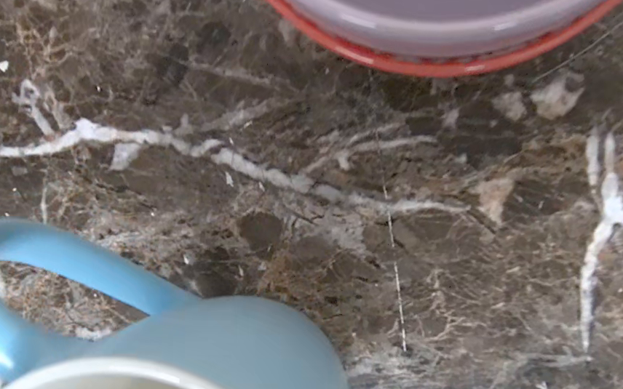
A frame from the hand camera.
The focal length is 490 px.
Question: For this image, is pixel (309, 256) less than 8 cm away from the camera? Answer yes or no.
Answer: No

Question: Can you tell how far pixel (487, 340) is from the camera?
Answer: 17.2 cm

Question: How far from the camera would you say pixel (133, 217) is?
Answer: 19.2 cm

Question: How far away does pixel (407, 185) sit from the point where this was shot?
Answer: 17.7 cm

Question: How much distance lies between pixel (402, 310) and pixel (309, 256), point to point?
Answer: 3.9 cm

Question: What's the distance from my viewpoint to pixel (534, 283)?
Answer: 17.0 cm

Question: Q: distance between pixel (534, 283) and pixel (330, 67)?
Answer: 10.2 cm

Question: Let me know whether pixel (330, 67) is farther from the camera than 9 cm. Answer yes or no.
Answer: Yes

